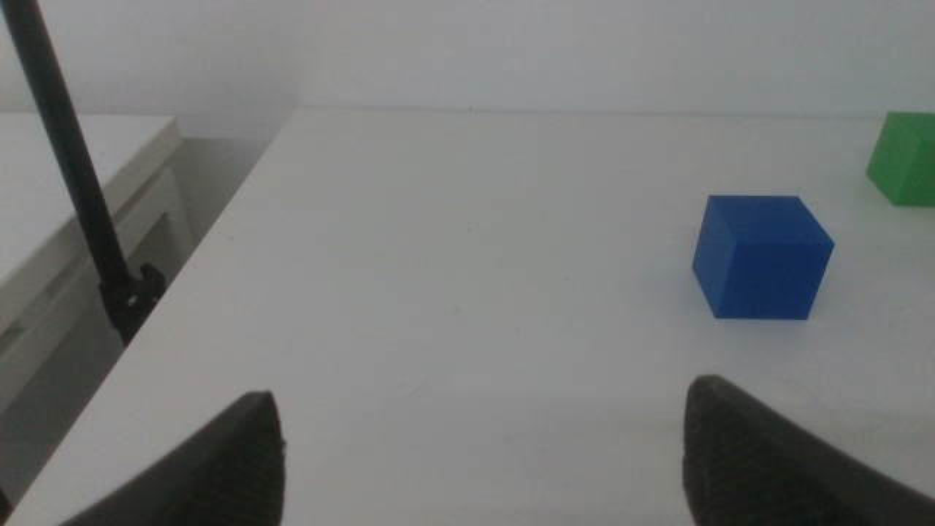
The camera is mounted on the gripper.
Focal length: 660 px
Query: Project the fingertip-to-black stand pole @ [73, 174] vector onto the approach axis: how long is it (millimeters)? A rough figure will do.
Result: Looks like 310 mm.
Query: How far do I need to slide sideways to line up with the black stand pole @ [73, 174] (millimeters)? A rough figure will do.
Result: My estimate is 249 mm left.
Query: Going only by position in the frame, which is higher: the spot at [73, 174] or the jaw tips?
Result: The spot at [73, 174] is higher in the frame.
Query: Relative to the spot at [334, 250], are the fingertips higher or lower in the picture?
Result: The fingertips are lower in the picture.
